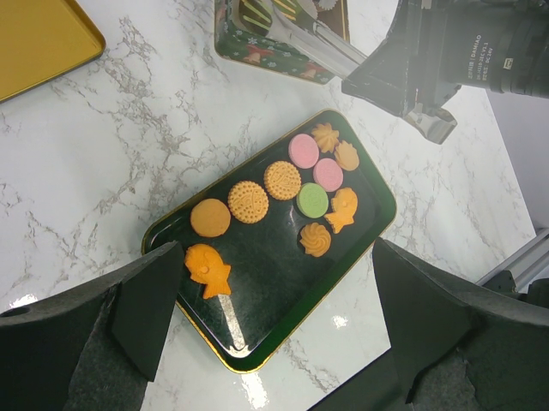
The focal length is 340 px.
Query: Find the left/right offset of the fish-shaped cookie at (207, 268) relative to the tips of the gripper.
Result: 0.071 m left.
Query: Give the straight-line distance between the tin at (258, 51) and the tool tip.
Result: 0.321 m.
